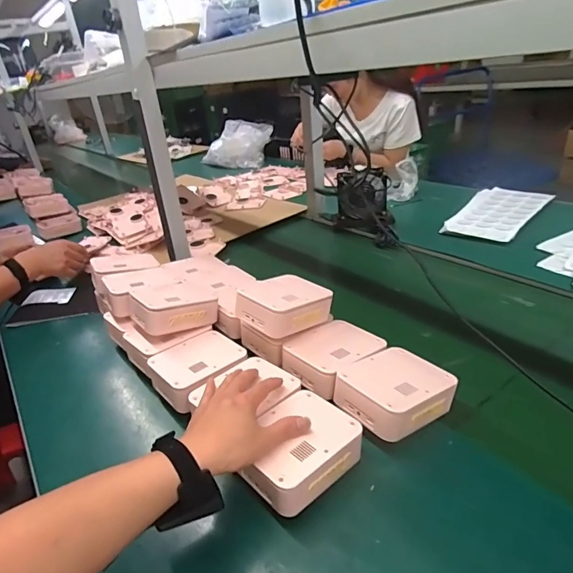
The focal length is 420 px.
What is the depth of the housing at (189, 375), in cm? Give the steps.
Edges: (162, 397), (226, 337)
Physical span ≈ 13.2 cm
Span in pixels = sqrt((226 - 162)^2 + (397 - 337)^2) = 88 px
Depth = focal length * physical span / span in pixels = 420 * 13.2 / 88 = 63.0 cm
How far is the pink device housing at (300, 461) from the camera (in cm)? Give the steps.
Edges: (256, 492), (340, 409)
Physical span ≈ 13.4 cm
Span in pixels = sqrt((340 - 256)^2 + (492 - 409)^2) = 118 px
Depth = focal length * physical span / span in pixels = 420 * 13.4 / 118 = 47.7 cm
